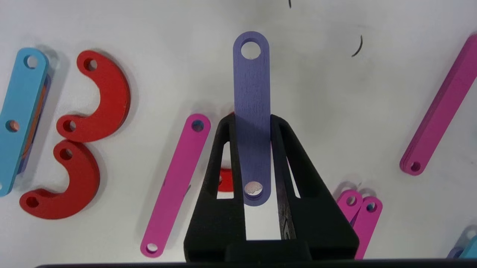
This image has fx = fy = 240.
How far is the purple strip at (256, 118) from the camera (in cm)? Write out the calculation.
Actual span ≈ 1.9 cm
Edges: (235, 119), (270, 118)
Span in the image = √((270 − 235)² + (119 − 118)²) = 35 px
Depth = focal length × actual span ÷ span in the image = 240 × 1.9 ÷ 35 = 13.0 cm
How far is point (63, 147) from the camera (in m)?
0.185
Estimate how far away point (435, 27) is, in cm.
19.6
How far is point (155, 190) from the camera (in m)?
0.205
